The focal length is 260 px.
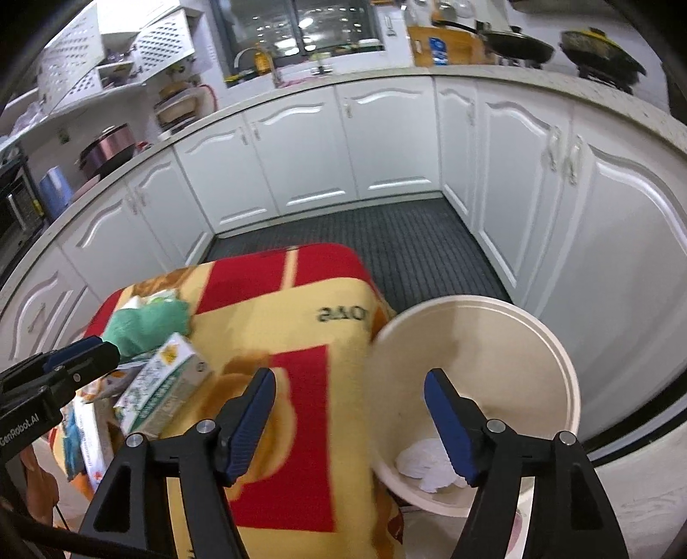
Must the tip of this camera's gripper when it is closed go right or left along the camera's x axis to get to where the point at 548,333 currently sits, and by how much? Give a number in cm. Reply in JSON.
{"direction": "right", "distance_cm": 24.8}

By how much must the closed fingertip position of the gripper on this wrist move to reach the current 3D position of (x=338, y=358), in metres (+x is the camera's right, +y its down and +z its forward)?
(-0.007, 0.008, 0.095)

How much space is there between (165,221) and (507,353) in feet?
4.524

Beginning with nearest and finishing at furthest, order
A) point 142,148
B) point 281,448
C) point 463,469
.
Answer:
point 463,469, point 281,448, point 142,148

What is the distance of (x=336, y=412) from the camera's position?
7.55 inches

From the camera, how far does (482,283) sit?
881mm

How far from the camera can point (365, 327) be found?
0.253m

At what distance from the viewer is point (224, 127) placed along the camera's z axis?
986mm

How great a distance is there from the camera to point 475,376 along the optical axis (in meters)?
0.400

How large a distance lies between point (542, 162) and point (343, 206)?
1095 millimetres

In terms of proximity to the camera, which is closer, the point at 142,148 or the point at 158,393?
the point at 158,393

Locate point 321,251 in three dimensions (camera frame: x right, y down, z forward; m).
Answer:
(-0.030, -0.069, 0.331)

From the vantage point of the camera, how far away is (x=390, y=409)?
1.296 ft

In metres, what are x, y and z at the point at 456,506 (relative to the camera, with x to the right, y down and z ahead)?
(0.098, 0.177, 0.169)

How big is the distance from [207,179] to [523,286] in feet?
5.013

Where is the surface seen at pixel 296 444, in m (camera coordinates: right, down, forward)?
(-0.037, 0.104, 0.178)

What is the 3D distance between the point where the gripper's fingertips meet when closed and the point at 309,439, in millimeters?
85

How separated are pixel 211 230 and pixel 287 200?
527 mm

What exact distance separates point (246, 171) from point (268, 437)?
136.3 cm

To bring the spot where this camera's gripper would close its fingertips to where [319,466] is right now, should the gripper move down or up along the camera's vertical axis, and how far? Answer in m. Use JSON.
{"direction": "down", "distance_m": 0.078}

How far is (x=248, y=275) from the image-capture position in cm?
32.6

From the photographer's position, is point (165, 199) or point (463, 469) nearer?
point (463, 469)

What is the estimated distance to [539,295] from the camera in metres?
0.578

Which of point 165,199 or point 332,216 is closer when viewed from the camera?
point 165,199

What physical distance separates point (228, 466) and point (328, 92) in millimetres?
1314

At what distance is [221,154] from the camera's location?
109.6 centimetres

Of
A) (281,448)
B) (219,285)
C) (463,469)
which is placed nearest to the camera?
(463,469)
